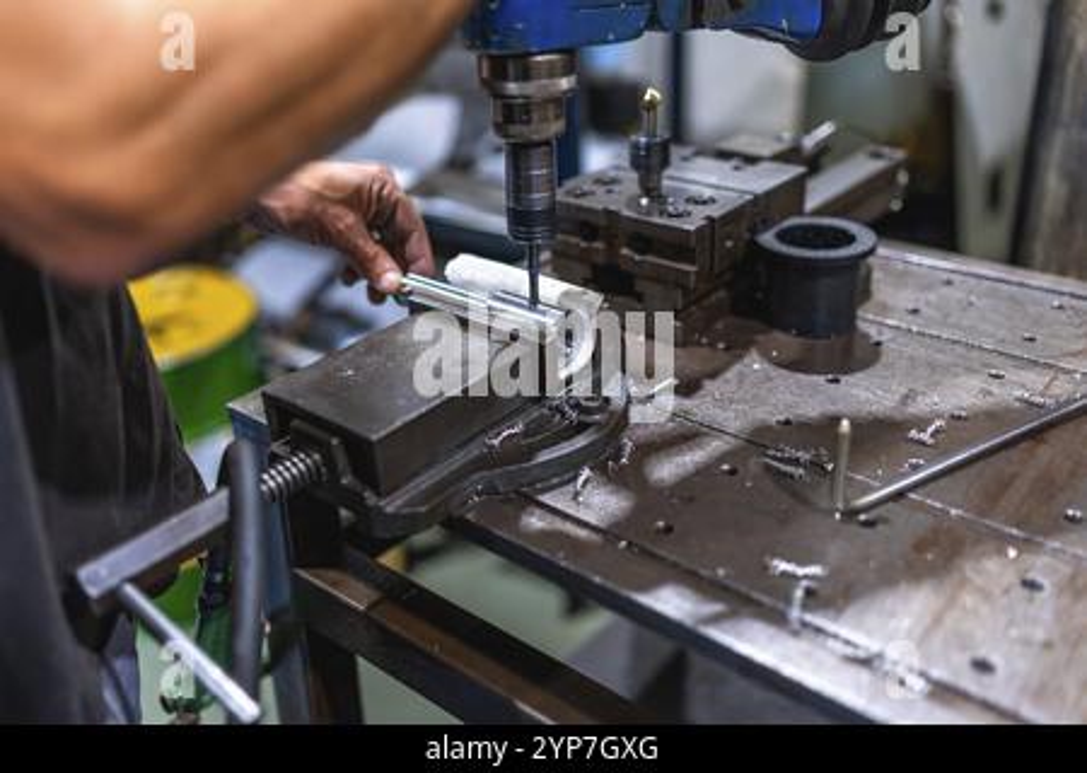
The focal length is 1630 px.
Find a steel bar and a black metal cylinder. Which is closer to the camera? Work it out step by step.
Steel bar: at (489, 307), depth ≈ 118.1 cm
Black metal cylinder: at (815, 274), depth ≈ 131.5 cm
Comparison: 118.1 < 131.5
Closer: steel bar
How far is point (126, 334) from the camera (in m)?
1.120
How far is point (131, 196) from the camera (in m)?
0.873
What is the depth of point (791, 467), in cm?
116.3
